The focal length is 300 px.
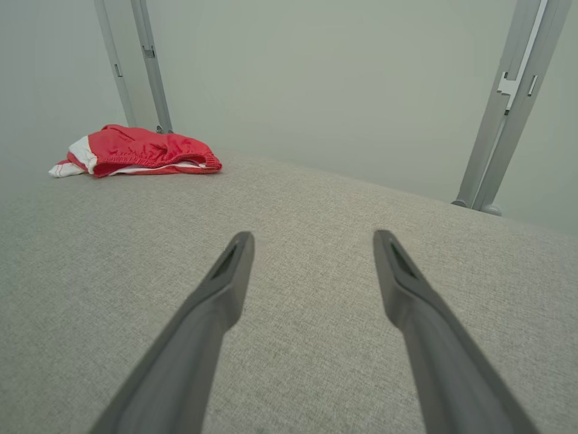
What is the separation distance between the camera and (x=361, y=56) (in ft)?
2.061

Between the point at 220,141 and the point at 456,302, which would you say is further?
the point at 220,141

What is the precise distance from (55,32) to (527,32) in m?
1.055

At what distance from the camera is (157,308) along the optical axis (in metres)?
0.242

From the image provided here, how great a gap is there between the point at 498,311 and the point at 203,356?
0.247 m

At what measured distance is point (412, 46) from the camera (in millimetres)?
569

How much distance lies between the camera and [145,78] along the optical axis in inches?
39.87

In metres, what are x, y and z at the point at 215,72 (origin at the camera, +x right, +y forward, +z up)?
(-0.215, 0.869, 0.421)

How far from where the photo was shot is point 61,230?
0.342 m

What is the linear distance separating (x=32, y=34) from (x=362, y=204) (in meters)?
0.907

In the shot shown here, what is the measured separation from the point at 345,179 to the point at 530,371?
327 millimetres

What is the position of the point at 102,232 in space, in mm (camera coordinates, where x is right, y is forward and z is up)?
(-205, 332, -17)

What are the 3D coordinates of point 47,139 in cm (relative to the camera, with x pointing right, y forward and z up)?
(-65.5, 80.9, 21.0)

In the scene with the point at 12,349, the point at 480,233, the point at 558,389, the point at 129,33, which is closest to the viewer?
the point at 558,389

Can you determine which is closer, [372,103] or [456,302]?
[456,302]

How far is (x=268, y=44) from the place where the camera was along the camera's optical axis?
736 millimetres

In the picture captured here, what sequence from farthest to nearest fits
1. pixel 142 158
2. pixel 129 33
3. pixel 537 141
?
pixel 129 33, pixel 537 141, pixel 142 158

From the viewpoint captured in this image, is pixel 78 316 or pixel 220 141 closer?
pixel 78 316

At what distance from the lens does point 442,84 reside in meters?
0.569

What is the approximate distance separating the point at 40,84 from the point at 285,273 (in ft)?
2.933

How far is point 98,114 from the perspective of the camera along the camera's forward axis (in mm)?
901

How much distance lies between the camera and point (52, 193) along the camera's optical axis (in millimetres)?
422

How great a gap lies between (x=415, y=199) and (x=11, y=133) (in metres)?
0.949
